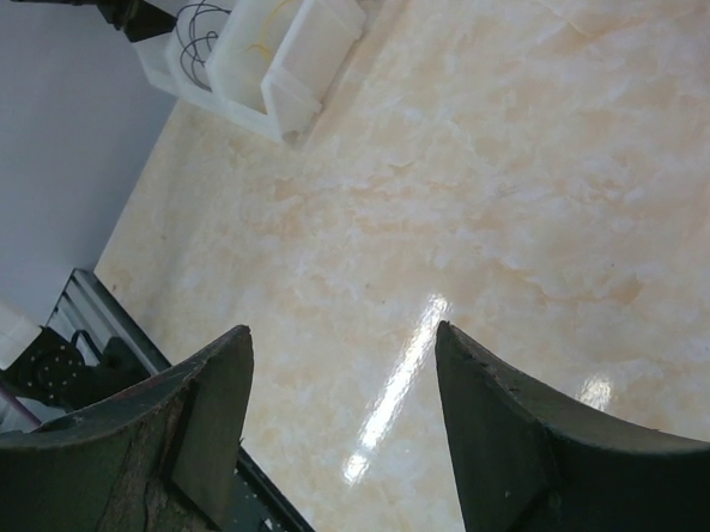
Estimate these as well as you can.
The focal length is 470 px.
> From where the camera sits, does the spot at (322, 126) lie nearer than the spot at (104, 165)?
Yes
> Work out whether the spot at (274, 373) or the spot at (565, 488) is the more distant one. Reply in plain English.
The spot at (274, 373) is deeper.
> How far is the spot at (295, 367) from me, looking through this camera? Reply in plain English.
17.2 inches, roughly.
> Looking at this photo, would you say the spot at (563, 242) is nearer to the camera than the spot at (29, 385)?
Yes
